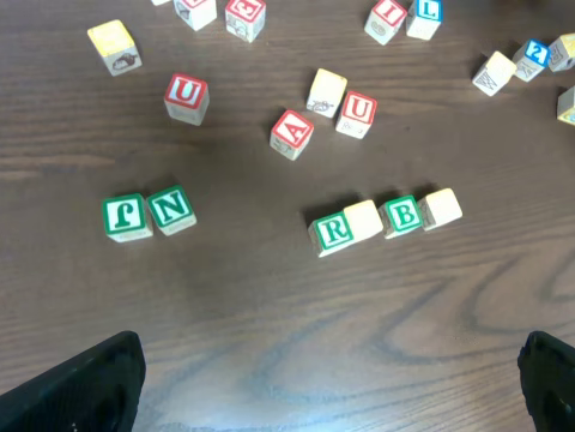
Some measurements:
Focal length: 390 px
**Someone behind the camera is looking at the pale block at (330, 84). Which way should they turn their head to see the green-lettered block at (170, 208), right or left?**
left

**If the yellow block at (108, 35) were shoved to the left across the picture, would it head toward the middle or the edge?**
the edge

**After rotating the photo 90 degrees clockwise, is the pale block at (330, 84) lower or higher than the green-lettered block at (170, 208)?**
lower

